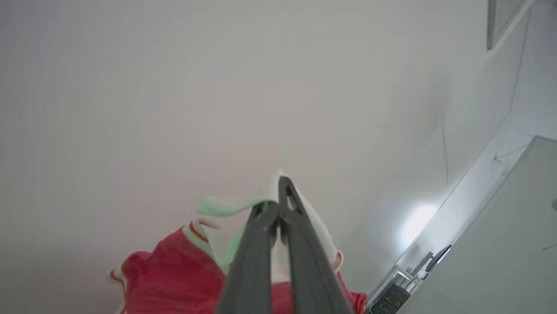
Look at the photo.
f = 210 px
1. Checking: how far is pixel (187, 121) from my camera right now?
24.8 centimeters.
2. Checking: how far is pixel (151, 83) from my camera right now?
21.6 centimeters.
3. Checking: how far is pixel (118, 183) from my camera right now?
23.5 centimeters.
